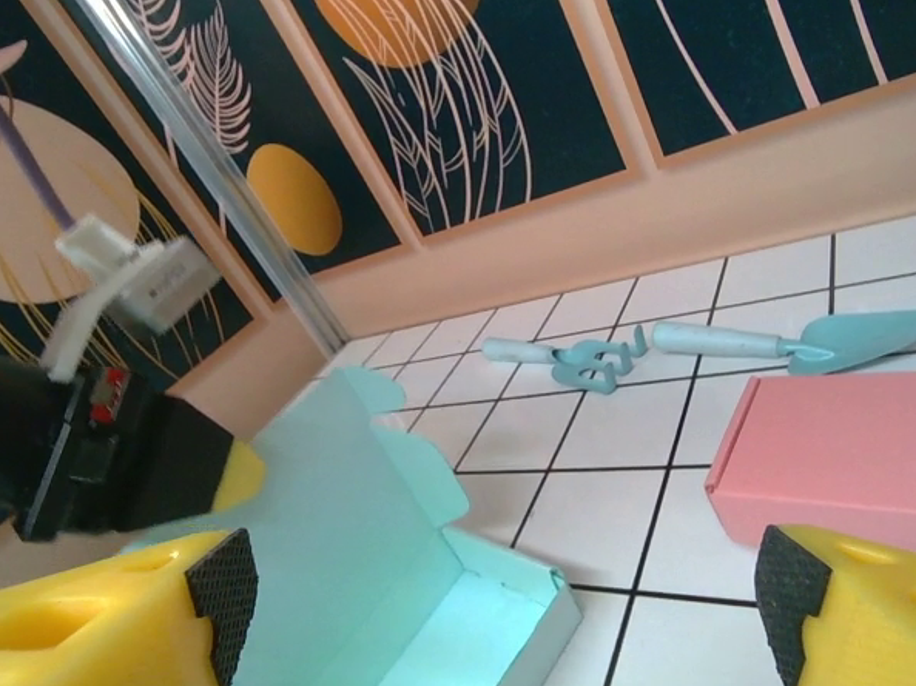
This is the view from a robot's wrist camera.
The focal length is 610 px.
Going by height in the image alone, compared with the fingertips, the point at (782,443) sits higher.
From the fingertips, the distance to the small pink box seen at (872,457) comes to 28.1 cm.
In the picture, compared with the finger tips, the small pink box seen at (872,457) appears higher.
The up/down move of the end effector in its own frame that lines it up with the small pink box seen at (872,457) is 11.5 cm down.
